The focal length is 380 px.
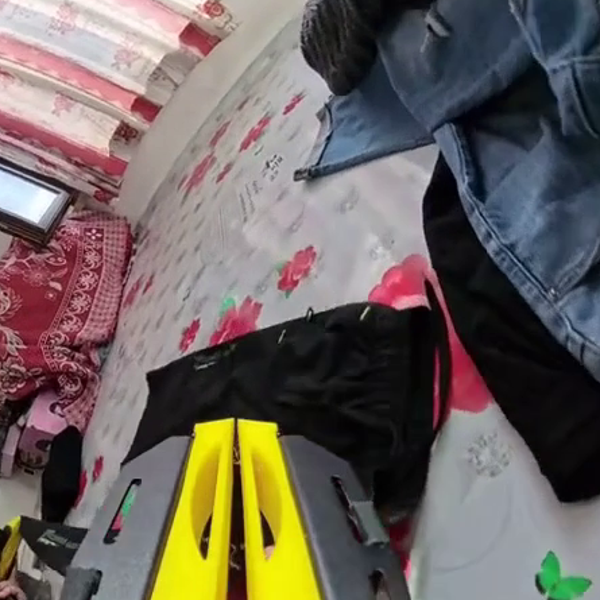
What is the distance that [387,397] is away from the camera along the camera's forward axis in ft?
1.17

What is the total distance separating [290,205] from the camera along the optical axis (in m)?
0.77

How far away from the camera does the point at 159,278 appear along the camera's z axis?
50.51 inches

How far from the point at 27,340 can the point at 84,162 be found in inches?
39.07

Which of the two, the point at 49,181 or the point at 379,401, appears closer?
the point at 379,401

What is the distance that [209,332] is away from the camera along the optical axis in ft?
2.52

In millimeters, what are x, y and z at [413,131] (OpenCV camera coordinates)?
(178, -264, 573)

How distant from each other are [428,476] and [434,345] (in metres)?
0.13

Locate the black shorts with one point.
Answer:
(325, 379)

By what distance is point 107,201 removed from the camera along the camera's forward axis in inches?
73.81

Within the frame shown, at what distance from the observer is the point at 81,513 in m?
0.86

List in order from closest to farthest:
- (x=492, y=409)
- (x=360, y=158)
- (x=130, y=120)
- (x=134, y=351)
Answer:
(x=492, y=409), (x=360, y=158), (x=134, y=351), (x=130, y=120)

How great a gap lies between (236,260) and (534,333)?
65.7cm

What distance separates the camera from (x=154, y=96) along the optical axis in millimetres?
1700

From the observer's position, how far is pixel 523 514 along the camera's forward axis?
0.743 ft

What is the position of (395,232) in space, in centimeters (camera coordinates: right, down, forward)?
(12.4, -9.0, 50.2)

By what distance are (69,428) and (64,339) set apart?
14.17 inches

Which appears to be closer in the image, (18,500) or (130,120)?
(18,500)
